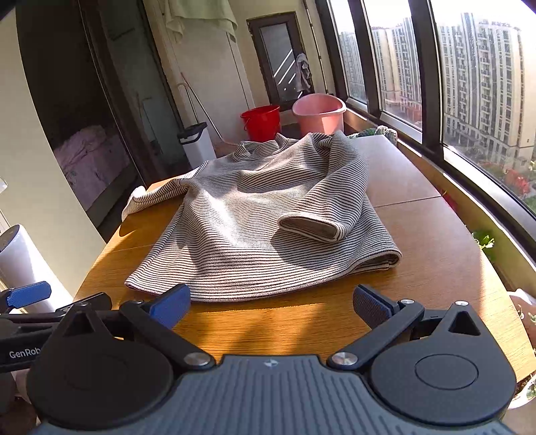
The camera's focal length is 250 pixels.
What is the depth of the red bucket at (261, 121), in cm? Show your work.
Physical span ≈ 30.7 cm
Opposite edges: (244, 128), (280, 120)
Span in the image = √((280 − 244)² + (128 − 120)²) = 37 px
Distance = focal length × physical span / span in the image = 250 × 30.7 / 37 = 207.4 cm
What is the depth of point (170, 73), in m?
1.786
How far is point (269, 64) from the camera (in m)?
1.913
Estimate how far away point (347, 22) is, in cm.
135.8
